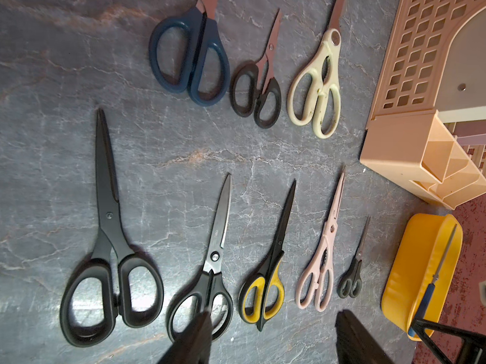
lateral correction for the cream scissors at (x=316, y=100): Right.
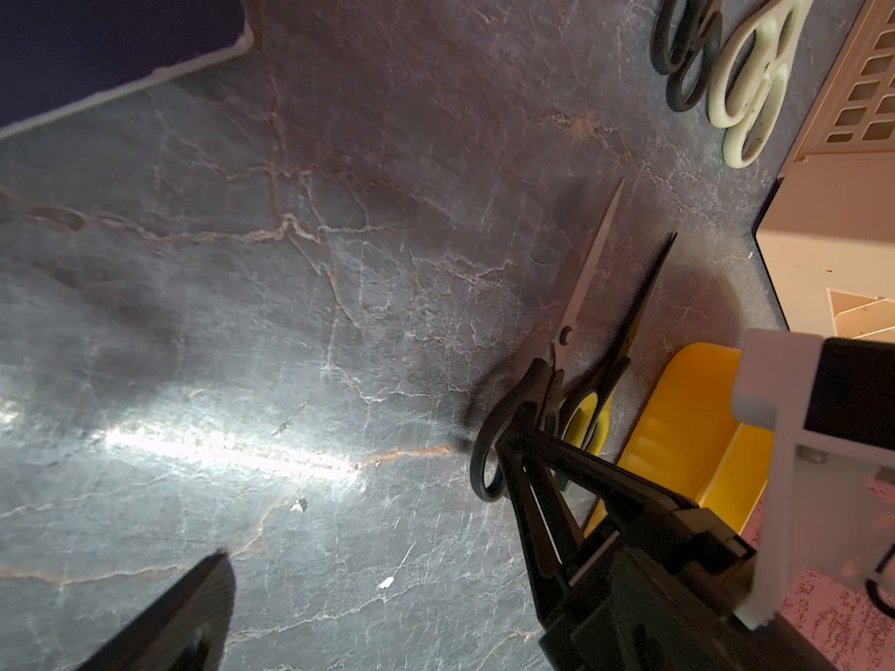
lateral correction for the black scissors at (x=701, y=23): Right.
